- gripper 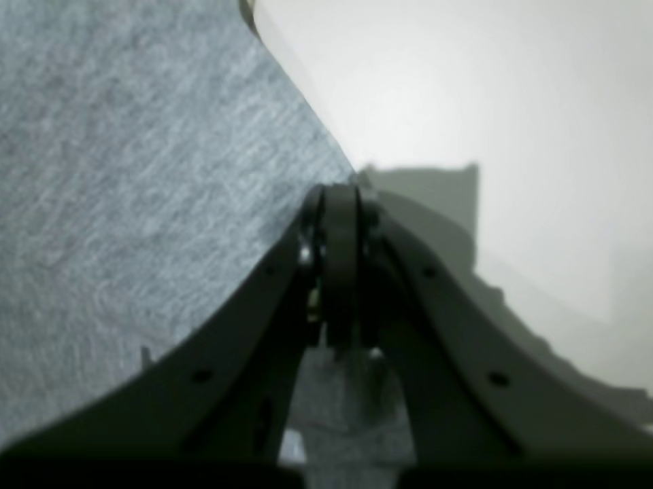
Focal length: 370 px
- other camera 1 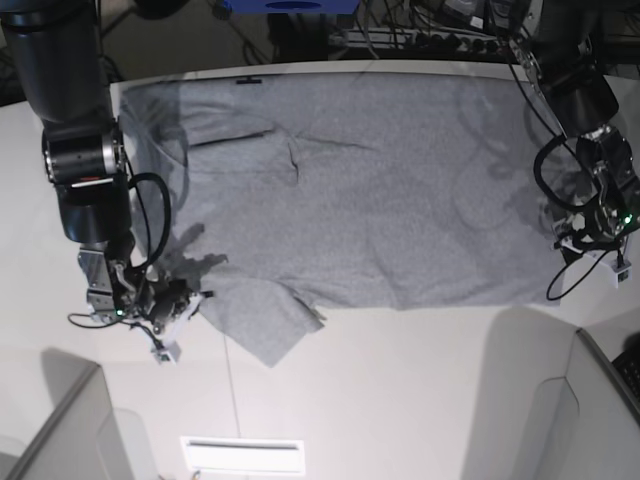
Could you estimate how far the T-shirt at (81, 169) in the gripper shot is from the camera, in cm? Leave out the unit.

13.1

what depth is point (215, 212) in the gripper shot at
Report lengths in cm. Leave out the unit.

12.6

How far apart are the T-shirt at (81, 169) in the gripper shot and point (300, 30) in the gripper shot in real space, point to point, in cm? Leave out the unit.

8.6

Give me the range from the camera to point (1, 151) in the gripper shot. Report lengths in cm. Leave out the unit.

13.5

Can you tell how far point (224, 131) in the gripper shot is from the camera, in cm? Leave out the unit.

12.0

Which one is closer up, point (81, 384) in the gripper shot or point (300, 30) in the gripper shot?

point (300, 30) in the gripper shot

